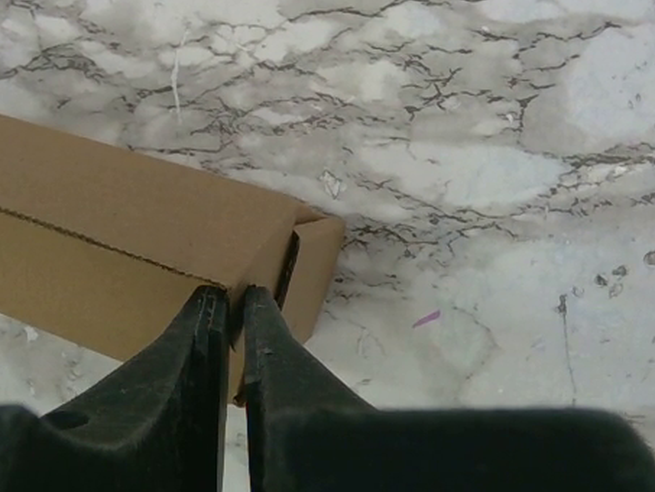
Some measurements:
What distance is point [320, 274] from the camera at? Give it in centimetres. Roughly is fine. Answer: 23 cm.
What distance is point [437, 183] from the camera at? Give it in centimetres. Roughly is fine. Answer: 25 cm.
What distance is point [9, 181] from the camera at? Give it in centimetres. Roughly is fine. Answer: 16 cm.
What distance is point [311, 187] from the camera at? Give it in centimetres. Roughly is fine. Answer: 26 cm.
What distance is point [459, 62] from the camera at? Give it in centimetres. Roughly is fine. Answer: 25 cm.
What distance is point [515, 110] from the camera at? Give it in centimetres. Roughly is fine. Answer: 24 cm.
